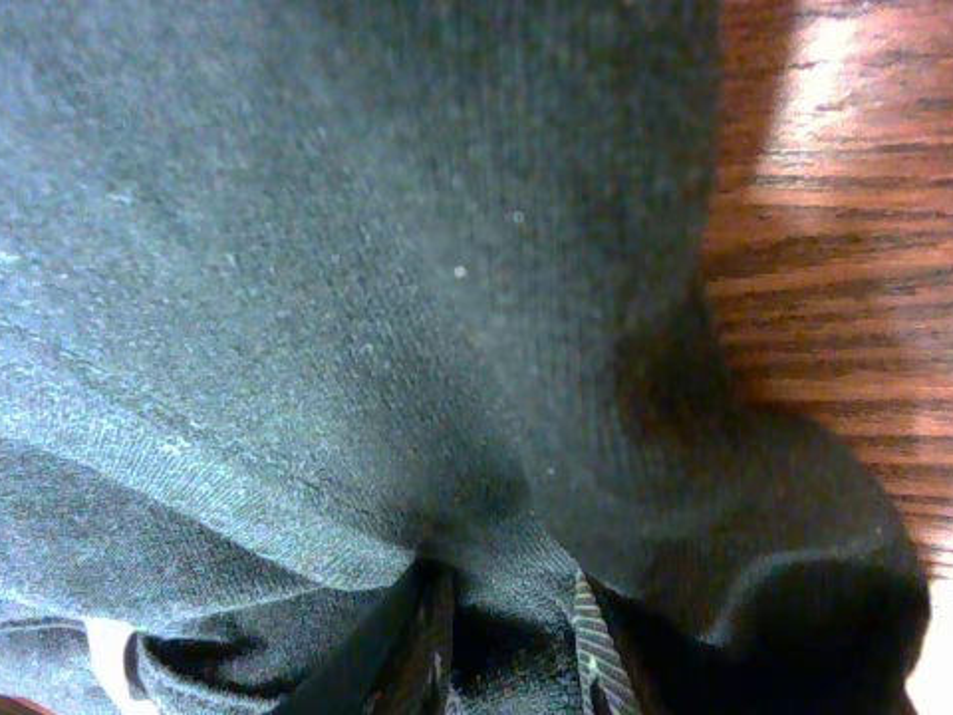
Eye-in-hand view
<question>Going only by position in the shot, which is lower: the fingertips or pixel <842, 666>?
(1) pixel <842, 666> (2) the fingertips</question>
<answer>1</answer>
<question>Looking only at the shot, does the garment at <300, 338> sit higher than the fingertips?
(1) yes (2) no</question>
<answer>1</answer>
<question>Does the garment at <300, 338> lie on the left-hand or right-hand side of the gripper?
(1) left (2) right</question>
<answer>1</answer>
